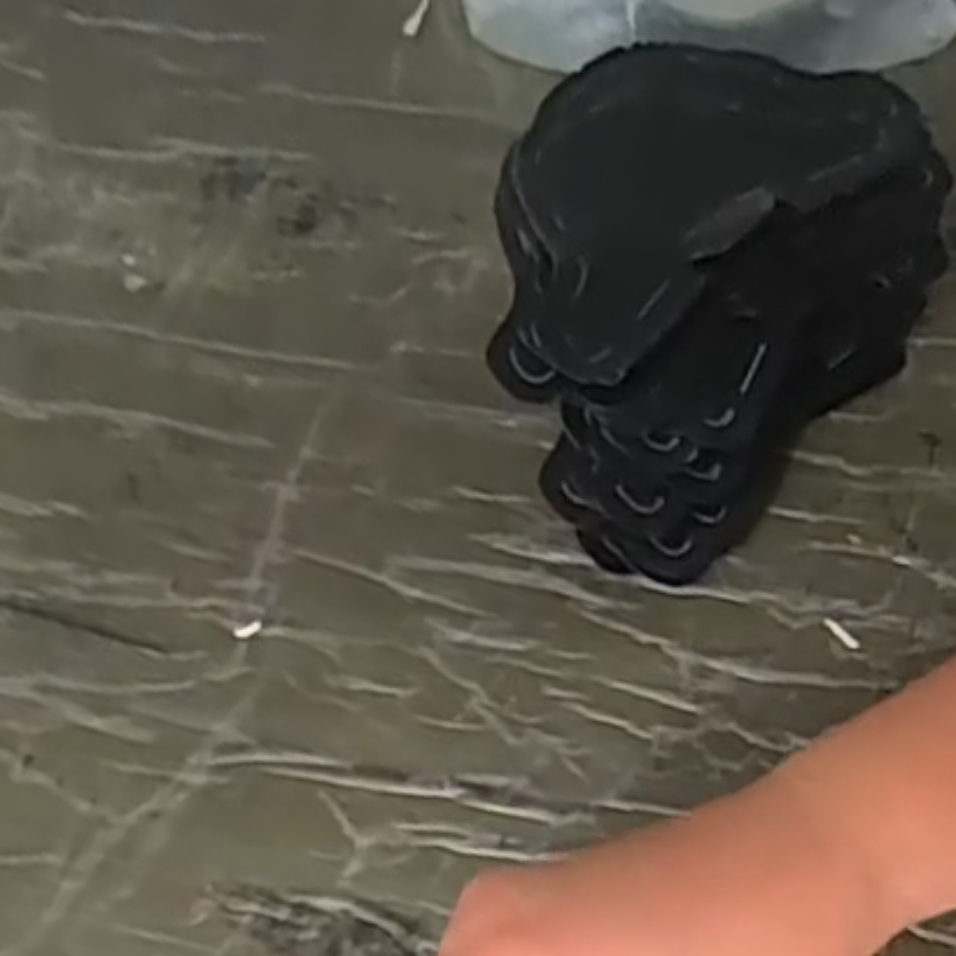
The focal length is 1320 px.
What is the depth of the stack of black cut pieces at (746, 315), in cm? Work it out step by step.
Endpoints: (675, 44), (675, 590)
True size ≈ 18.7 cm
Size in pixels = 590 - 44 = 546 px
Depth = focal length × true size / size in pixels = 1320 × 18.7 / 546 = 45.2 cm
